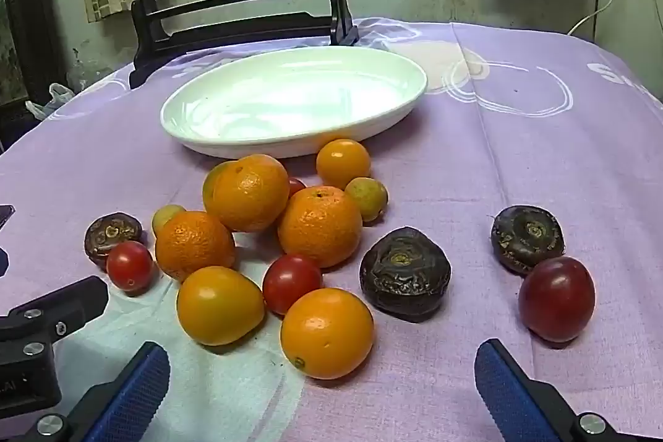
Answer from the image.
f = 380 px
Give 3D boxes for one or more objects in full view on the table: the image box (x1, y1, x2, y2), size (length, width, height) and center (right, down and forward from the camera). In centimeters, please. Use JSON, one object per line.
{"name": "red cherry tomato", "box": [518, 256, 596, 344], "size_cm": [3.3, 2.9, 3.1], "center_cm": [10.3, 3.8, 15.1]}

